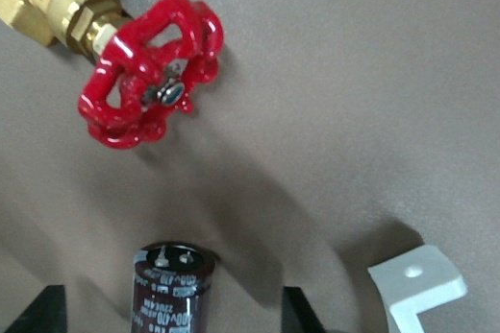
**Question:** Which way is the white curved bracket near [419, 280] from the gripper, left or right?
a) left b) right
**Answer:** b

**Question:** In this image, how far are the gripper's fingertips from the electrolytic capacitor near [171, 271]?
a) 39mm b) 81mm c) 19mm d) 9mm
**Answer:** a

